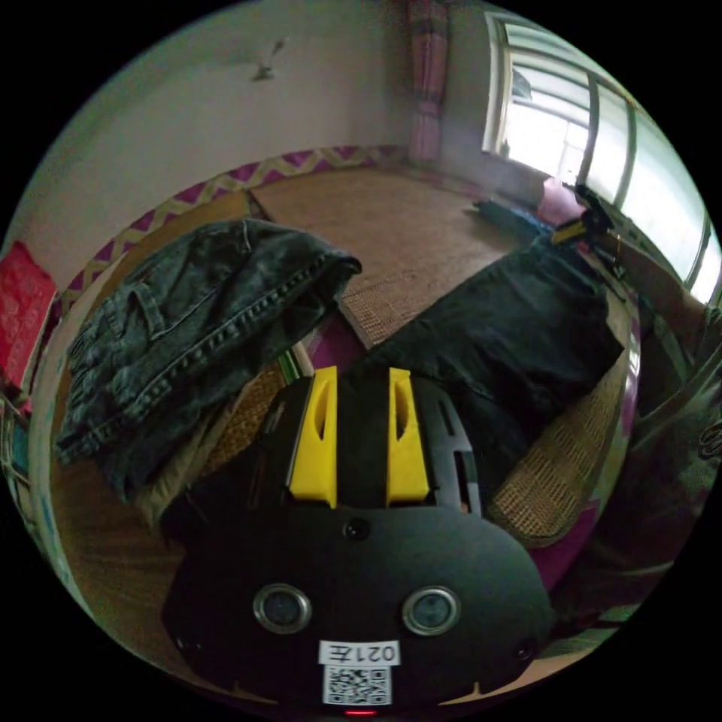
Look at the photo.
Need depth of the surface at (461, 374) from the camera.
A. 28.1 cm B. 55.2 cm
A
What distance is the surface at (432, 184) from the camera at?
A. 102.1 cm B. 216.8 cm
A
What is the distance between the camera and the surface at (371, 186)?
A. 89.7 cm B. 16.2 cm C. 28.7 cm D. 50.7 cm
A
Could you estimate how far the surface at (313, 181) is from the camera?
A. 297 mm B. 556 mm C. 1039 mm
C
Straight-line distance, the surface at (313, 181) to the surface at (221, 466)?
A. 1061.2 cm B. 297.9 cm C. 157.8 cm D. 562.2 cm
C
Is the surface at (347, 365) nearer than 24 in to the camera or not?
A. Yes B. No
A
